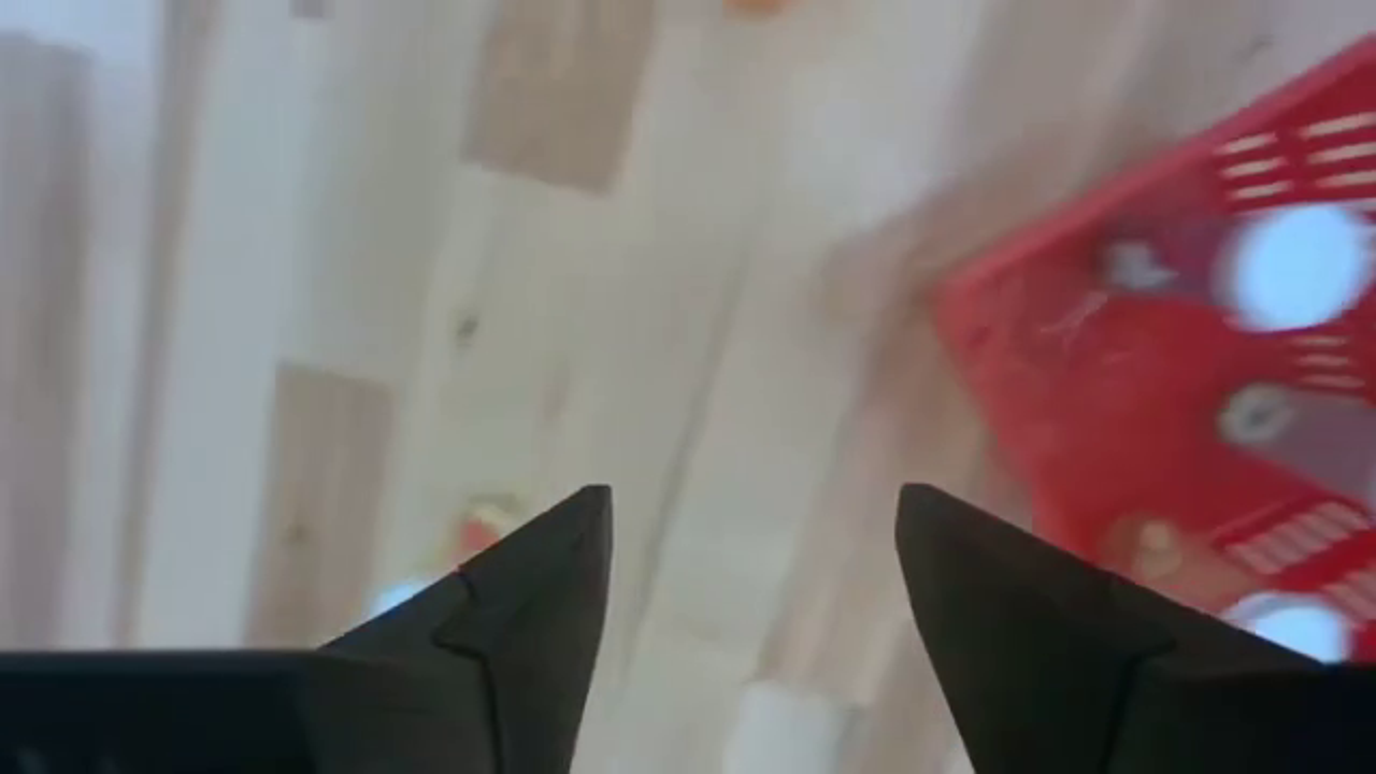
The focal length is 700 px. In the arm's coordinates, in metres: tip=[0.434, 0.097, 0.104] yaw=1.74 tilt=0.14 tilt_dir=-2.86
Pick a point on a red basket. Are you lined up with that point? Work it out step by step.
Red basket: at (1106, 373)
Where the gripper would land: (731, 372)
Error right in the image ≈ 0.118 m
Error up in the image ≈ 0.000 m
Image right, in the arm's axes = (cos(yaw), sin(yaw)) = (cos(1.74), sin(1.74)) = (-0.168, 0.986)
Image up, in the arm's axes = (-sin(yaw), cos(yaw)) = (-0.986, -0.168)
Move = error right × image right + error up × image up = 0.118 × (-0.168, 0.986) + 0.000 × (-0.986, -0.168) = (-0.020, 0.116) m
New position = tip + move = (0.434, 0.097) + (-0.020, 0.116) = (0.414, 0.213) m
Length of the move = √((-0.020)² + 0.116²) = 0.118 m
Lined up (within 0.02 m)? 0.118 ≥ 0.02, so no
